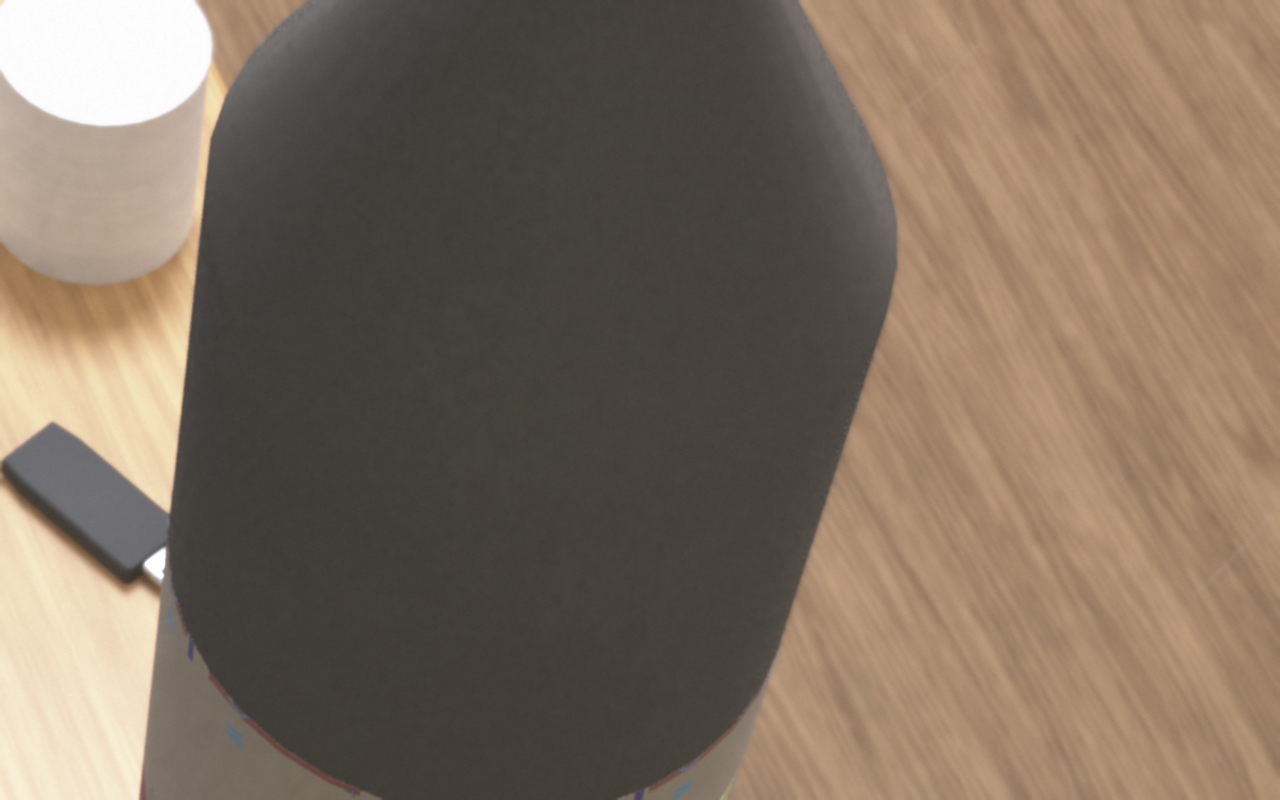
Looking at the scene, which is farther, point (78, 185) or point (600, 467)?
point (78, 185)

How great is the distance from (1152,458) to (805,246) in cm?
147.6

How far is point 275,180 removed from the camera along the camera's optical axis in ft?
1.677

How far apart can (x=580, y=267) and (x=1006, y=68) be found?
1623mm

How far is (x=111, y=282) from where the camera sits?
0.805m

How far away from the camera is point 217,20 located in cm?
204.0

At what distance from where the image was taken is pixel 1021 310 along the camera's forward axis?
2008mm

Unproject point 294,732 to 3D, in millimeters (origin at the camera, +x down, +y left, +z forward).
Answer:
(44, 46, 565)

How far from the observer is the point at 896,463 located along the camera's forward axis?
6.376 ft

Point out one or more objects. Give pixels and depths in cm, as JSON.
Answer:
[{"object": "cylinder", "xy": [100, 133], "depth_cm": 76.8}]

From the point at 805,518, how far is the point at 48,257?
28.9 cm

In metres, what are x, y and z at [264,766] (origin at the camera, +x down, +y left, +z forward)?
(0.050, 0.051, 0.576)

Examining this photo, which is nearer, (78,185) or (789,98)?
(789,98)

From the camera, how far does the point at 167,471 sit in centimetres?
78.1

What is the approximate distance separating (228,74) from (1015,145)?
0.385m

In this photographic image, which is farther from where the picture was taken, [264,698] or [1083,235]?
[1083,235]

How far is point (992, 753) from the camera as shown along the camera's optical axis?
1857mm

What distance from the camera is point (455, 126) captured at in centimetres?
49.0
